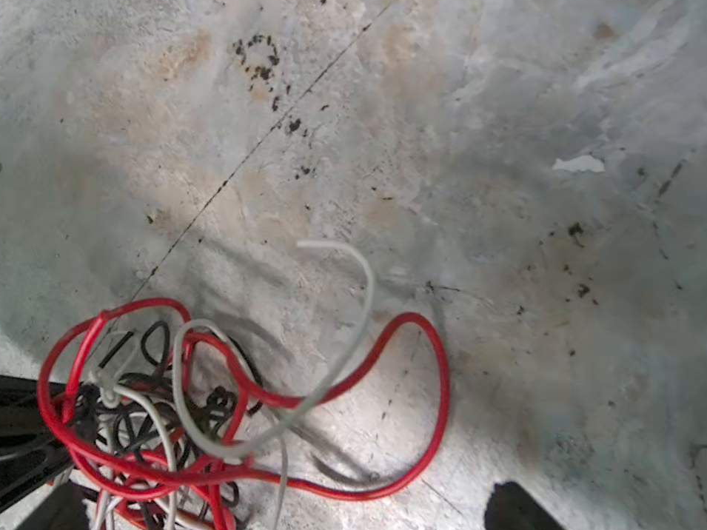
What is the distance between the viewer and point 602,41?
136 millimetres

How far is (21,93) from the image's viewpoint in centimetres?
21.6

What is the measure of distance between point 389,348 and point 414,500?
0.04 meters

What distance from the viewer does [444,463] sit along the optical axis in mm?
151

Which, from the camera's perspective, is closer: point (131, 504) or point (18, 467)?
point (18, 467)

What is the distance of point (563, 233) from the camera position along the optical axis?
0.14m

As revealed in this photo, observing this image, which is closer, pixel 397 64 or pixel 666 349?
pixel 666 349

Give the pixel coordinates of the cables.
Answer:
(190,426)

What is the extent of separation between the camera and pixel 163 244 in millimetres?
186

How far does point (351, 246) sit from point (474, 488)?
7.2 cm

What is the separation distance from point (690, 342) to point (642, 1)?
0.08 metres

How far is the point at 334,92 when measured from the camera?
16.1 centimetres

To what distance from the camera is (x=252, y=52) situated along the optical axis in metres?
0.17

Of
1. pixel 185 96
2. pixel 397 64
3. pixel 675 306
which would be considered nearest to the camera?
pixel 675 306

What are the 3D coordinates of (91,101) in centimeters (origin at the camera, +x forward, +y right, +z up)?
(20.0, -11.4, 6.7)

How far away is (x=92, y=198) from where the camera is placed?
19.9 centimetres

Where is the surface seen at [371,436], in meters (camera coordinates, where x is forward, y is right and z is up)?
(0.158, 0.004, -0.048)

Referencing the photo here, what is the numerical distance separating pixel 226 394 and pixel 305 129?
0.09m
